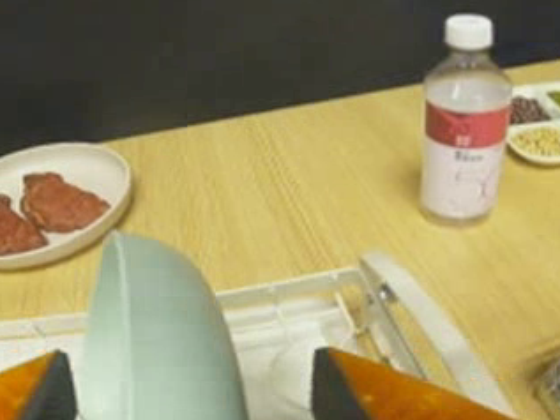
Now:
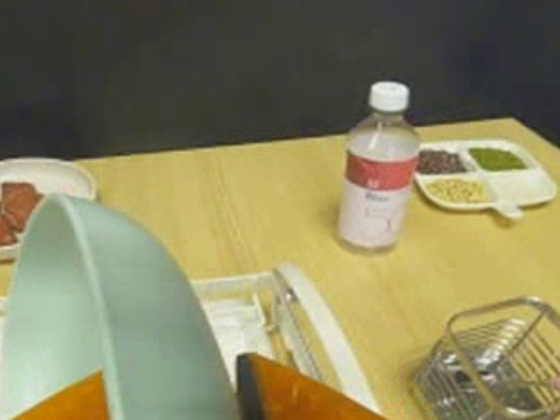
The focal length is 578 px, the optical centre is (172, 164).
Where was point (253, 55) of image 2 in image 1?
[290, 7]
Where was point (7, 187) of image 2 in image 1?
[31, 180]
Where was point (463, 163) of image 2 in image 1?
[545, 109]
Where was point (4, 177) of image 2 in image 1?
[27, 169]
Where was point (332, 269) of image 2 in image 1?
[422, 247]
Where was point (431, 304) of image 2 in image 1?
[542, 280]
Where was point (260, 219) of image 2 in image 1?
[326, 193]
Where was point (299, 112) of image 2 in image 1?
[352, 65]
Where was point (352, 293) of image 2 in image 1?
[449, 275]
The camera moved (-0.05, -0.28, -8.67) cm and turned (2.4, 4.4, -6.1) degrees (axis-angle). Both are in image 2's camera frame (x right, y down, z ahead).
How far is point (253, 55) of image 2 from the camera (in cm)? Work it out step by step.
In image 1: (290, 7)
Lens distortion: too large to triangulate
Depth by eye ≈ 70.8 cm
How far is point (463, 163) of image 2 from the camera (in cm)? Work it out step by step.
In image 1: (545, 109)
Lens distortion: too large to triangulate
Depth by eye ≈ 59.1 cm
